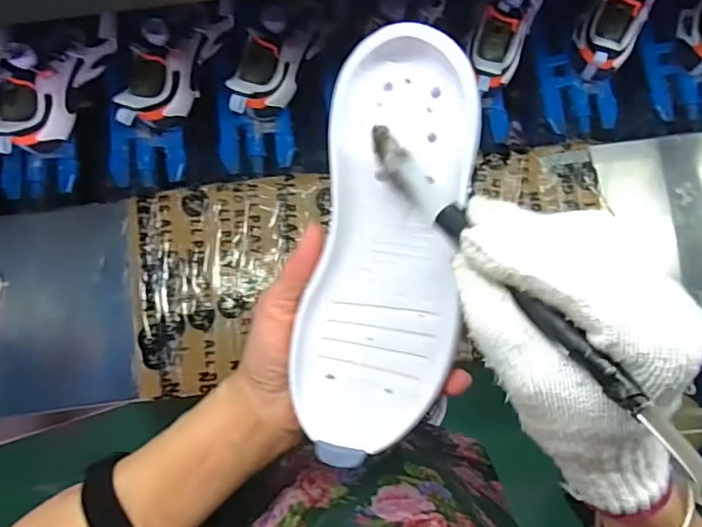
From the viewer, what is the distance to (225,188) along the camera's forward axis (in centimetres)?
67.2

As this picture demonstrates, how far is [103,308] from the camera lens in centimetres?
102.8

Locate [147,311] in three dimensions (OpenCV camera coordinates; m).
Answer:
(-0.236, 0.056, 0.665)

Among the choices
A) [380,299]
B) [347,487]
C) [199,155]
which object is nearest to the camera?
[380,299]

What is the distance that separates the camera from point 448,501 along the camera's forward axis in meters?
0.40

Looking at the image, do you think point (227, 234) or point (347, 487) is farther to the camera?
point (227, 234)

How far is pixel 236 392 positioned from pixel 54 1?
0.63m

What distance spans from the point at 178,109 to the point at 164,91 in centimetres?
2.9

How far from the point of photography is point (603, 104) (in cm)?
68.7

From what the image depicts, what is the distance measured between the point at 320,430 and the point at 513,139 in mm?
930

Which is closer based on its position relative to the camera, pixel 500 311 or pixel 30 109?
pixel 500 311

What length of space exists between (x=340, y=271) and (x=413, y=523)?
7.41 inches

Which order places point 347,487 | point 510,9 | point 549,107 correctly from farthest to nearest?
point 549,107, point 510,9, point 347,487

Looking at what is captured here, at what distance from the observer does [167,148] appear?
0.72 m

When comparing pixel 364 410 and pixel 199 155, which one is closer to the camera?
pixel 364 410

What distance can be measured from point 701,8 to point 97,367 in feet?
3.58

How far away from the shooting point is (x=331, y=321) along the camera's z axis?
0.31 metres

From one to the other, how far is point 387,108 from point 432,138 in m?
0.03

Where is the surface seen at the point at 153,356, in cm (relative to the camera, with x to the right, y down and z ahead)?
(-22.7, 10.6, 66.0)

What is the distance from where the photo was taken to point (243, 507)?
0.41 m

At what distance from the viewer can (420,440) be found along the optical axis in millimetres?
752

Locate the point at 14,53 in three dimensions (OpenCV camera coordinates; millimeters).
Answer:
(-371, -234, 632)

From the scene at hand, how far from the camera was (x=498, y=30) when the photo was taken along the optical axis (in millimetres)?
622
